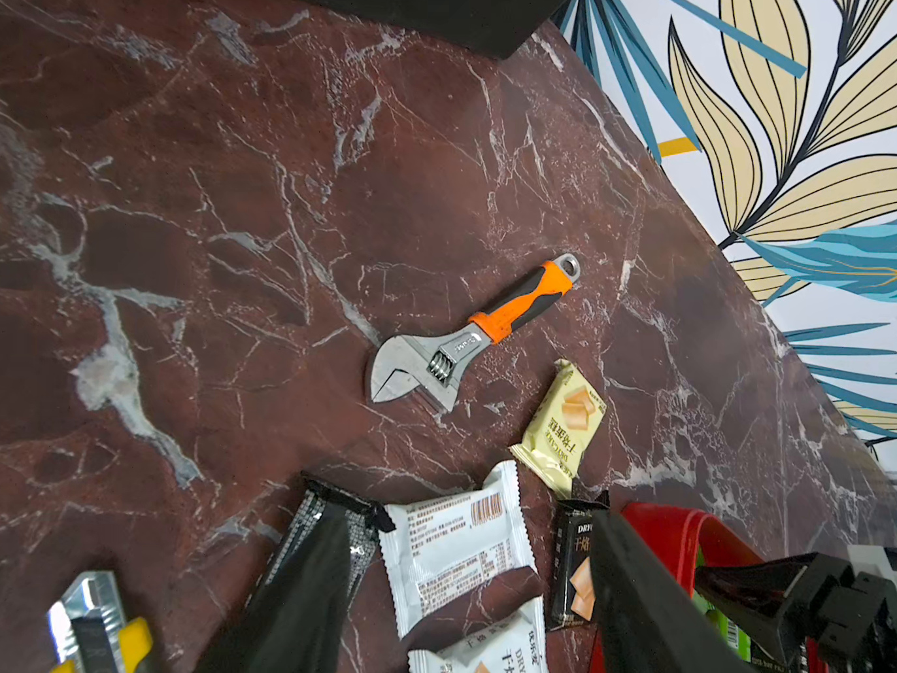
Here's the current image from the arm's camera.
the cream packet at pixel [563, 426] side-to-side offset from the gripper axis:
right 7 centimeters
fingertip approach distance the cream packet at pixel [563, 426]:
17 centimeters
TCP to the white packet at pixel [459, 540] along tool axis:
9 centimeters
the black packet at pixel [572, 545] offset from gripper (L/R):
right 7 centimeters
fingertip approach distance the black packet at pixel [572, 545]:
12 centimeters
the black packet at pixel [572, 545] height off gripper centerline, wrist view:
down 18 centimeters
wrist frame vert delta from the gripper's centerline to the white packet at pixel [459, 540]:
down 14 centimeters
